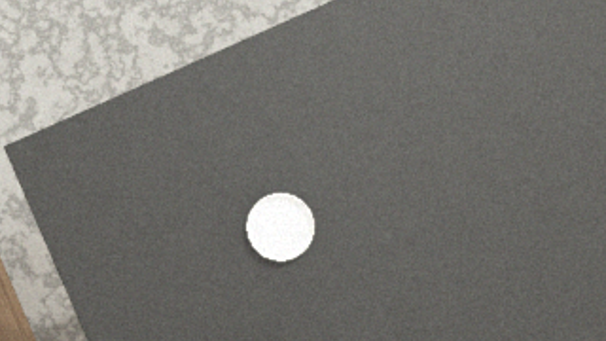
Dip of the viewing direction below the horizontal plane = 86°
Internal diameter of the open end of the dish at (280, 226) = 0.079 metres
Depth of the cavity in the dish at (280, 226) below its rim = 0.013 metres
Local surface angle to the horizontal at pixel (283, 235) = 0°
